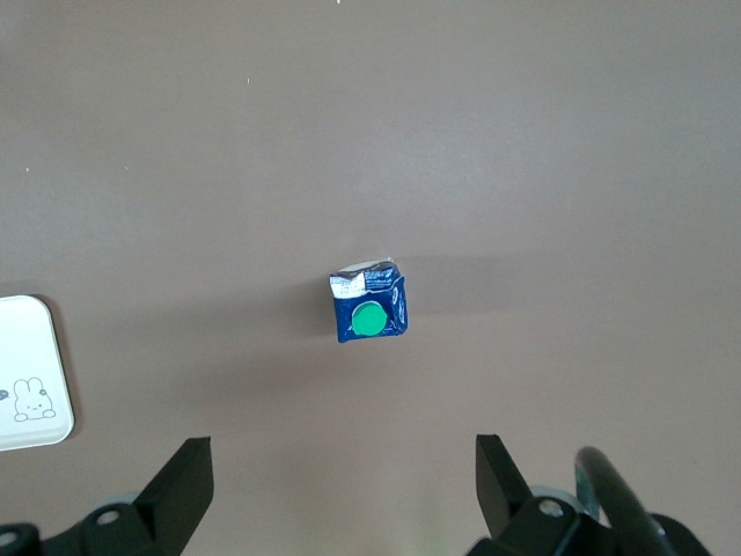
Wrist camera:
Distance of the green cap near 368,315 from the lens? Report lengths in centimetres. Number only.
42.7

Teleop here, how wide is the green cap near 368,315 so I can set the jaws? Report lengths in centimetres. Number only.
3.3

